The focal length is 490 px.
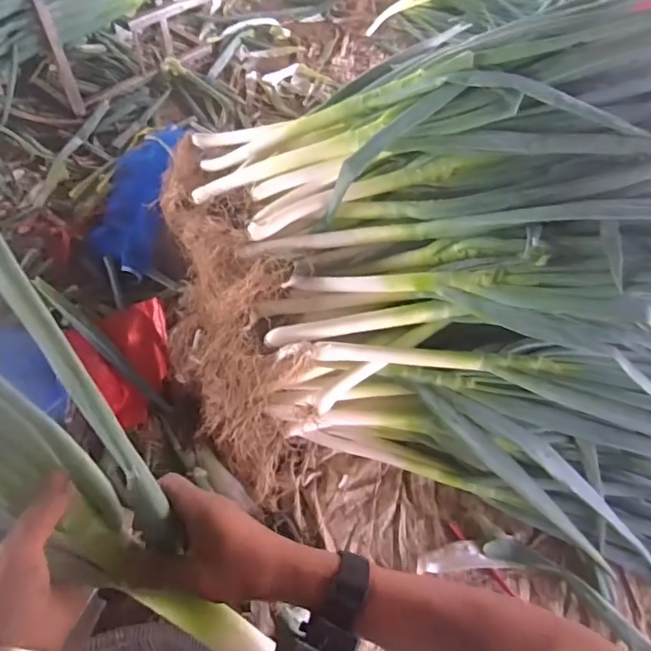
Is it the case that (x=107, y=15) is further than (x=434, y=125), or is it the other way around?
(x=107, y=15)

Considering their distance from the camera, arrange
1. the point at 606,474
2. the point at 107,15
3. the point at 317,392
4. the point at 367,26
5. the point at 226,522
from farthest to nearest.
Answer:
the point at 367,26
the point at 107,15
the point at 606,474
the point at 317,392
the point at 226,522

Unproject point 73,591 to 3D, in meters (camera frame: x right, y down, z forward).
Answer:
(-0.175, 0.185, 0.342)

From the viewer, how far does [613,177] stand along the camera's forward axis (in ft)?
2.311

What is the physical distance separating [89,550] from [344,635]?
0.192 m

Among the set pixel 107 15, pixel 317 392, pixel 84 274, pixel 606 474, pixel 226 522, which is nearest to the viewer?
pixel 226 522

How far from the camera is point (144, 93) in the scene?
1.395m

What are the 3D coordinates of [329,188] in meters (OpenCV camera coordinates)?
(0.006, -0.226, 0.812)

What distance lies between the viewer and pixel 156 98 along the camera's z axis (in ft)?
4.583

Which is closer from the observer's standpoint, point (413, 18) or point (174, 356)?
point (174, 356)

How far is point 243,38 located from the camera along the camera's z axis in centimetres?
158.7

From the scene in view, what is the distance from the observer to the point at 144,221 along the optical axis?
3.601ft

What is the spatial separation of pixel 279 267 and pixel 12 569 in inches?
21.77

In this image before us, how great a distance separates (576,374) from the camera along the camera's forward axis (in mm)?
716

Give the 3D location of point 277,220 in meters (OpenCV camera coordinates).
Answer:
(-0.081, -0.177, 0.828)

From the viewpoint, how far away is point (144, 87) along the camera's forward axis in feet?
4.600

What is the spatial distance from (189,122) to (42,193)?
43.7cm

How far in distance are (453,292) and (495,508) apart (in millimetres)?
391

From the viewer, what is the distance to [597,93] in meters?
0.763

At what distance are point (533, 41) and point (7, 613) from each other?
90.0 centimetres

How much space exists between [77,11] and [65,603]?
1.343 meters

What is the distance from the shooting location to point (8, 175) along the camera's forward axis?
3.852ft

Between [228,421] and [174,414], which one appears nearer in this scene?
[228,421]
